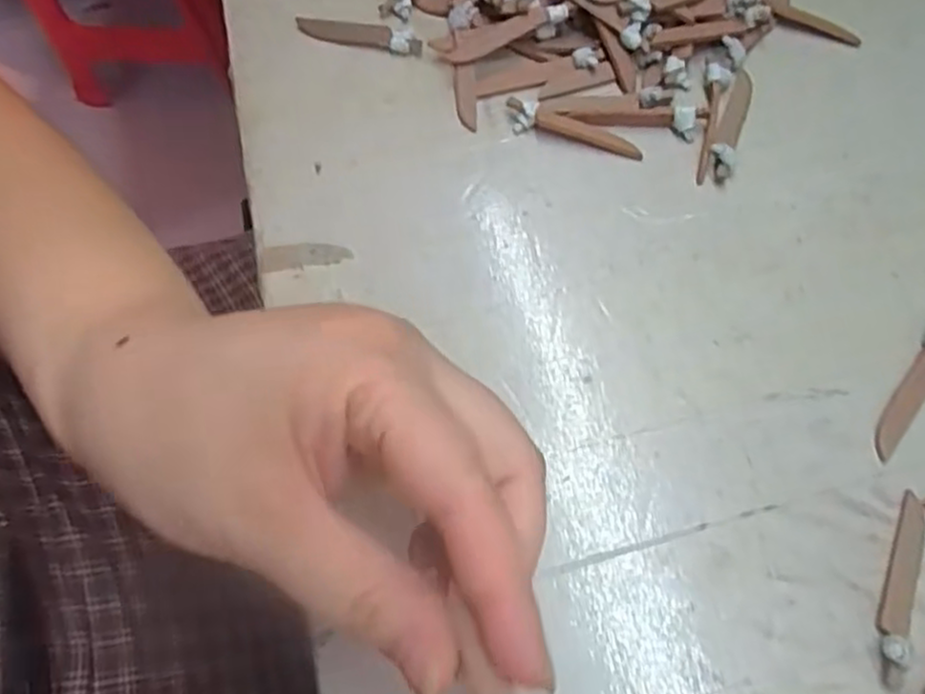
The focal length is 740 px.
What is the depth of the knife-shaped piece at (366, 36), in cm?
32.8
